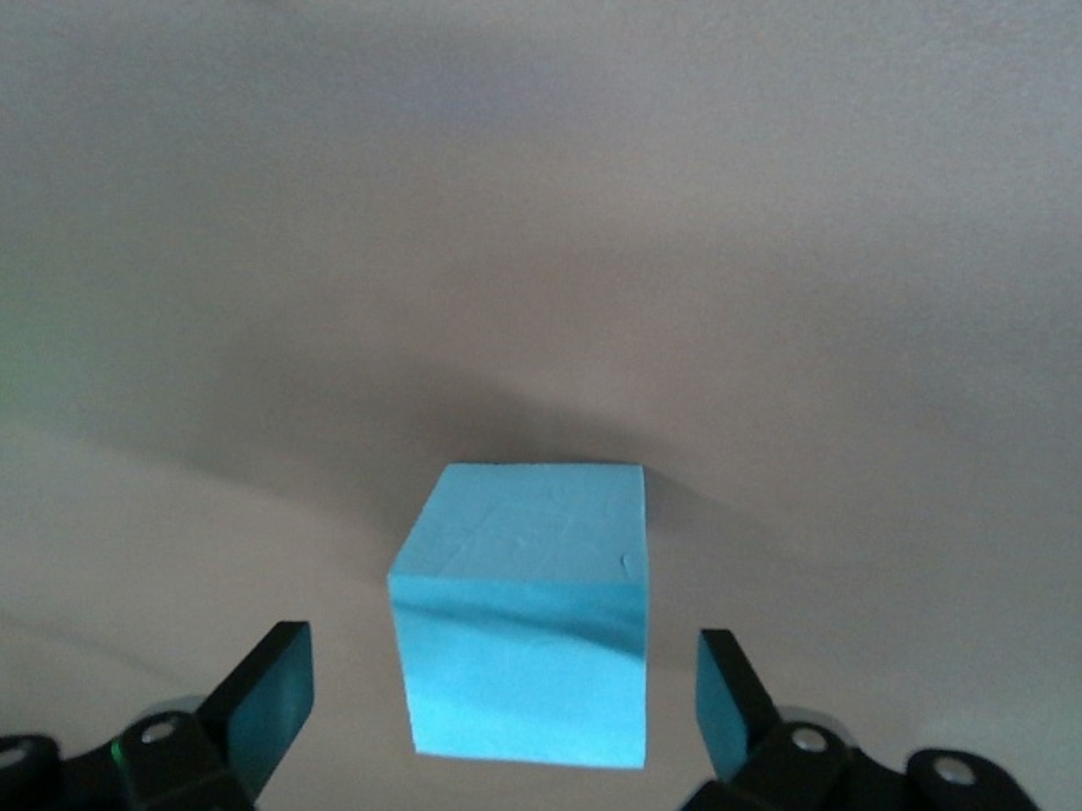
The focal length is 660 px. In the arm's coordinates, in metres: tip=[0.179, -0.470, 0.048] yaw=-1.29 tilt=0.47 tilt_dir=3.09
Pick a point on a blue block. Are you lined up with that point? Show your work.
Blue block: pixel (516, 582)
Going straight down, the gripper lands at: (505, 660)
Offset right in the image ≈ 0.004 m
Offset up in the image ≈ 0.028 m
Image right, in the arm's axes = (cos(yaw), sin(yaw)) = (cos(-1.29), sin(-1.29)) = (0.277, -0.961)
Image up, in the arm's axes = (-sin(yaw), cos(yaw)) = (0.961, 0.277)
Move = offset right * image right + offset up * image up = 0.004 * (0.277, -0.961) + 0.028 * (0.961, 0.277) = (0.028, 0.004) m
New position = tip + move = (0.179, -0.470) + (0.028, 0.004) = (0.207, -0.466) m
Length of the move = sqrt(0.028^2 + 0.004^2) = 0.028 m
Lined up (within 0.02 m)? 0.028 >= 0.02, so no
